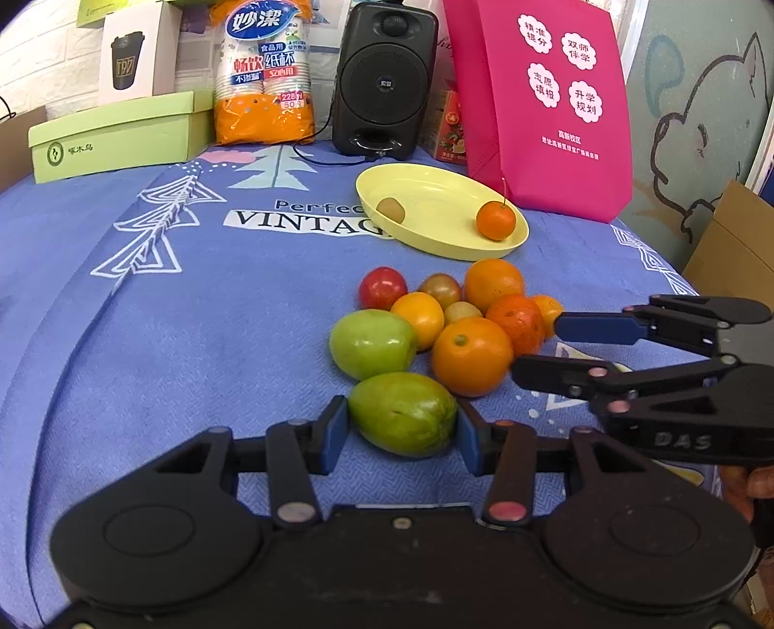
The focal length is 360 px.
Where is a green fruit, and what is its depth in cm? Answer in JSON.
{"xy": [407, 413], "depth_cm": 13.2}
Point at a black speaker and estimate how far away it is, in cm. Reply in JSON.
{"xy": [388, 42], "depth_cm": 37.4}
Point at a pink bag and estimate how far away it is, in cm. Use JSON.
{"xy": [538, 66], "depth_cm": 40.0}
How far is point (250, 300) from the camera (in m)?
0.216
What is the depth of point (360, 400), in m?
0.140
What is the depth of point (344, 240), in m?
0.300
